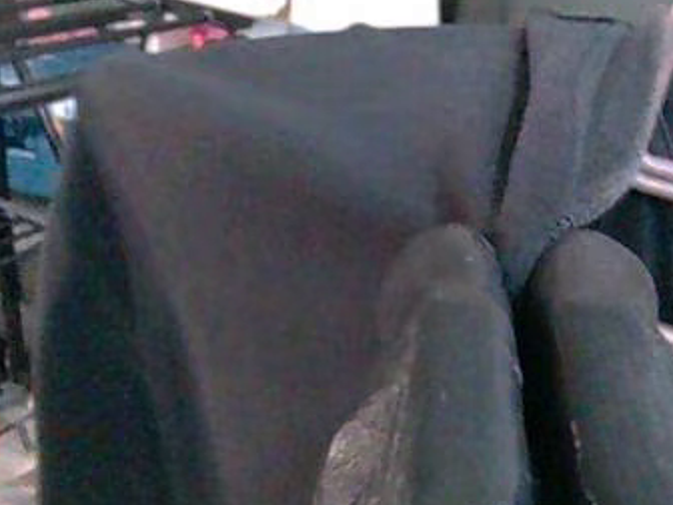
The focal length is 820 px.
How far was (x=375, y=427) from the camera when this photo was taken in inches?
2.66

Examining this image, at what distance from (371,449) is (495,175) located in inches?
2.35

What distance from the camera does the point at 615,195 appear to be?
0.356 feet

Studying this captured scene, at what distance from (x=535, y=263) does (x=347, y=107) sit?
5.6 centimetres

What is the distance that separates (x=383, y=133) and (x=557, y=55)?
30 millimetres

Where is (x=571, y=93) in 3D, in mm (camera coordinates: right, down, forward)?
(34, -23, 113)

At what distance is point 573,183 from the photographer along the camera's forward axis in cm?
10.2

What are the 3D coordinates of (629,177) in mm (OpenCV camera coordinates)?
(41, -11, 110)

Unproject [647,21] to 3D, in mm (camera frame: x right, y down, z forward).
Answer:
(48, -36, 119)

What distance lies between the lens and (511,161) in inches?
4.31

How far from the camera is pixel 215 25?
0.84 meters

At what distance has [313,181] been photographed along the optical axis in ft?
0.43

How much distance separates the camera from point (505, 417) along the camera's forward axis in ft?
0.20

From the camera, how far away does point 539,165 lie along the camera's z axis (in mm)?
104

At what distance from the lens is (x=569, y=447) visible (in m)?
0.06
